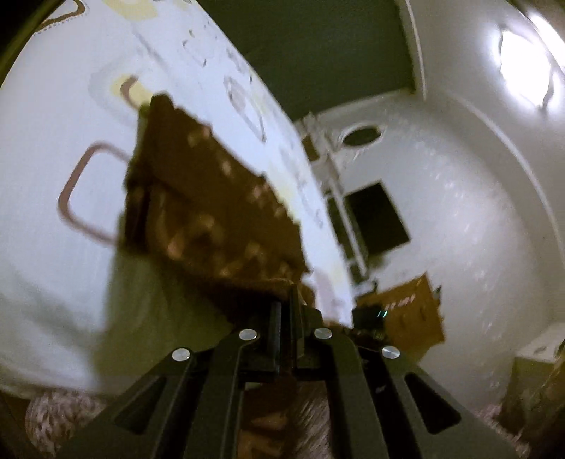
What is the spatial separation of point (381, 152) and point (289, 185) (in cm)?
251.0

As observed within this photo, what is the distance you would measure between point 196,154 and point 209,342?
0.244 m

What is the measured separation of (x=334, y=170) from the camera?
2.619 meters

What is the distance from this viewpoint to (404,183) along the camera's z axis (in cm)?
233.7

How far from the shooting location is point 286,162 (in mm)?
866

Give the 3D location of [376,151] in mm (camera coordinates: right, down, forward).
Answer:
(1304, -1179, 2666)

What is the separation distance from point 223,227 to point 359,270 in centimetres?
199.3

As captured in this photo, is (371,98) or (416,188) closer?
(416,188)

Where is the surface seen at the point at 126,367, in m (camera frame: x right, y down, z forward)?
(-0.112, 0.094, 0.101)

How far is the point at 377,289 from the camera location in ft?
6.379

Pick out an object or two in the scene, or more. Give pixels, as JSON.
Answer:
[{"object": "white sheet", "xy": [49, 198]}]

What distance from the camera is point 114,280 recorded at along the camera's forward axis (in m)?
0.122

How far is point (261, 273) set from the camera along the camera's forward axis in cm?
29.1

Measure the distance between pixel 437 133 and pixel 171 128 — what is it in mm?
3446

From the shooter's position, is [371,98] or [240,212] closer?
[240,212]

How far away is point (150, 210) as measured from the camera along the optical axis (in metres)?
0.162

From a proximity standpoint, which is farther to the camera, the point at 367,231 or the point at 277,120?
the point at 367,231

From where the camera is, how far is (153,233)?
154 mm
